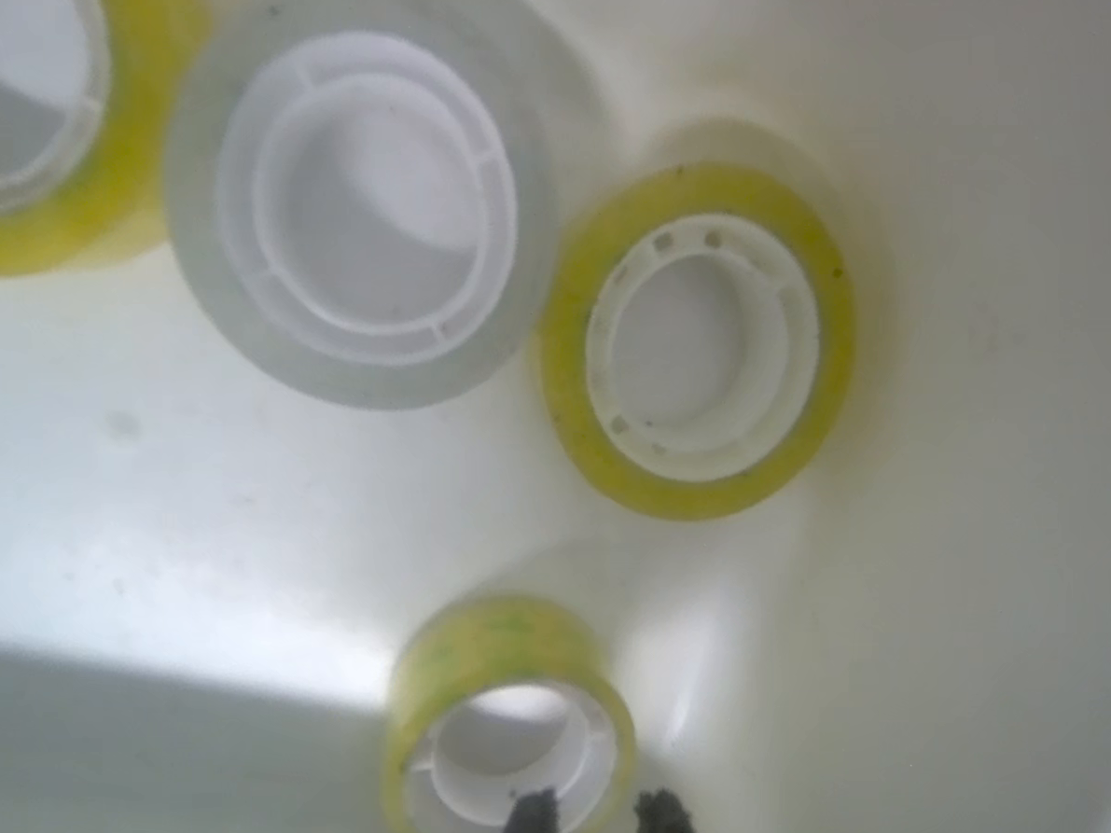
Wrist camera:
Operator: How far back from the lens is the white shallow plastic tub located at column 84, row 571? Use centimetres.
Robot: 10.0 centimetres.
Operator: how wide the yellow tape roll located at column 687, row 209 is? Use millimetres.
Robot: 48 millimetres.
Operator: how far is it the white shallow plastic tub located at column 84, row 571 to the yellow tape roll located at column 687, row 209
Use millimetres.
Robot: 106 millimetres.
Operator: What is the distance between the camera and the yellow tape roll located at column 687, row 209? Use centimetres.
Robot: 8.5 centimetres.
